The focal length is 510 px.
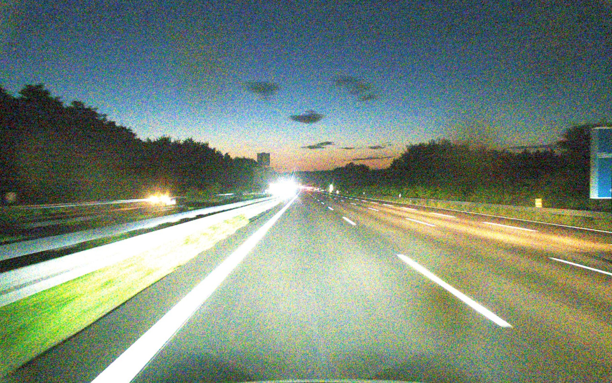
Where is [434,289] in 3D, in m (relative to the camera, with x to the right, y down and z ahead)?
(1.97, 1.53, 8.18)

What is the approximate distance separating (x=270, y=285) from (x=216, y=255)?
391 cm

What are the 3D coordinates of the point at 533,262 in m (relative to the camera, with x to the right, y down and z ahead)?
(5.02, 1.58, 11.61)

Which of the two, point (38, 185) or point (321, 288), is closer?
point (321, 288)

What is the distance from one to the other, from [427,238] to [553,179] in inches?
1011

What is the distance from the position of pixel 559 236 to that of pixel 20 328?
725 inches

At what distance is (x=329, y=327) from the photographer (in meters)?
5.91

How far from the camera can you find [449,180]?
64.1 metres

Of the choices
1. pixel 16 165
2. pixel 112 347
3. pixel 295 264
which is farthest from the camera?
pixel 16 165

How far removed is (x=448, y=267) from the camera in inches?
416

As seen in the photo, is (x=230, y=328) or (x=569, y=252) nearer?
(x=230, y=328)

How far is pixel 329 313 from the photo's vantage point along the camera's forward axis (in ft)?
21.3

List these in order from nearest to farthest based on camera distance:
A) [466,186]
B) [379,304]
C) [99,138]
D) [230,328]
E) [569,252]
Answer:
[230,328] < [379,304] < [569,252] < [466,186] < [99,138]

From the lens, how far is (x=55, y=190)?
55133mm

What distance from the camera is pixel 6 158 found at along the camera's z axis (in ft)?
154

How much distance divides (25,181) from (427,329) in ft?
175

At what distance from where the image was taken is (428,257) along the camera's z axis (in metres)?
12.2

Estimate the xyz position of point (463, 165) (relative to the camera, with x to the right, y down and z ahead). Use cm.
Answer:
(1902, -278, 6419)

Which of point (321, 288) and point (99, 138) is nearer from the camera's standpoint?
point (321, 288)

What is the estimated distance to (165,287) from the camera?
26.8ft

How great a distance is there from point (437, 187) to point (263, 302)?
64.2 metres

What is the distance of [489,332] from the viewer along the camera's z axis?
5.82 m

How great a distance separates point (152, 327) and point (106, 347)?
0.72 metres
